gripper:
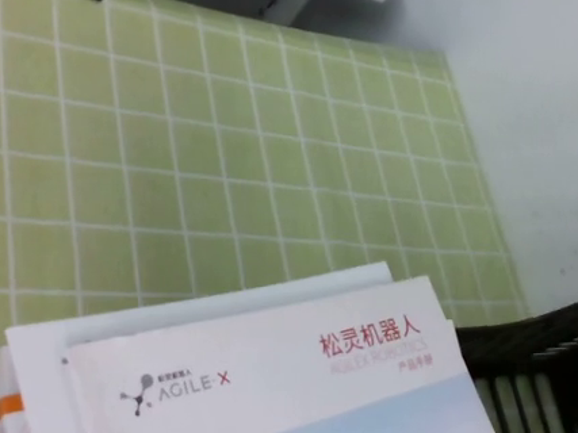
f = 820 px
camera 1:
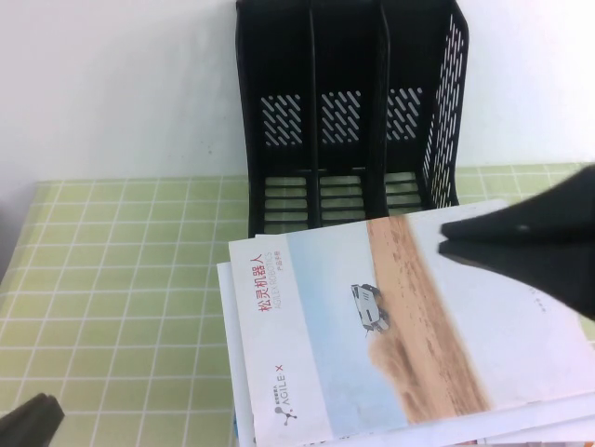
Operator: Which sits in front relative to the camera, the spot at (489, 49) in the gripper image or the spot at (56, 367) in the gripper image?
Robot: That's the spot at (56, 367) in the gripper image.
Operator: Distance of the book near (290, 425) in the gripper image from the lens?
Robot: I'd say 36.4 cm.
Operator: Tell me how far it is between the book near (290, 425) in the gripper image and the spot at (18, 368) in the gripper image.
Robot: 12.0 cm or so.
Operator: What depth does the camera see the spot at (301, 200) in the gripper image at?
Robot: Around 64.6 cm.
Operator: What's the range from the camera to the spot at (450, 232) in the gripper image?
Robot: Close to 71.7 cm.
